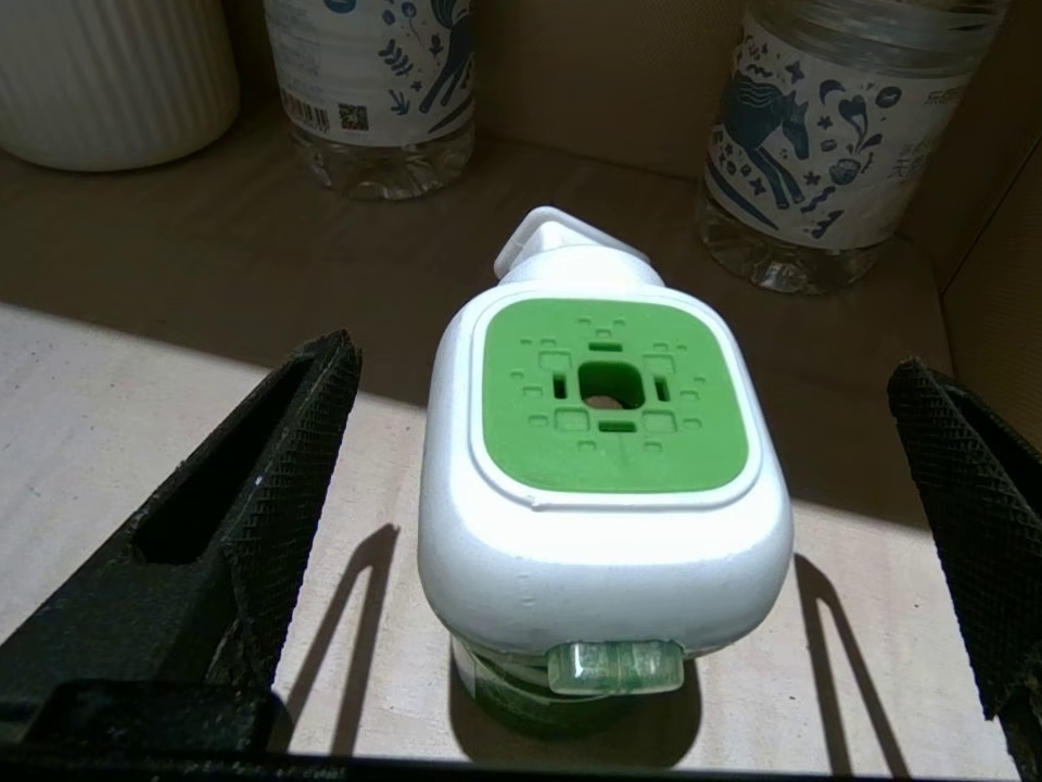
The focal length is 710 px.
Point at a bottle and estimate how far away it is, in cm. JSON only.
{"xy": [852, 68], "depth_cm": 18.5}
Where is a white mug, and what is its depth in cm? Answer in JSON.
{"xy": [94, 79], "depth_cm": 22.8}
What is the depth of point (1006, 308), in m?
0.205
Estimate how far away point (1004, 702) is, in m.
0.083
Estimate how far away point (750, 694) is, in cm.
14.6
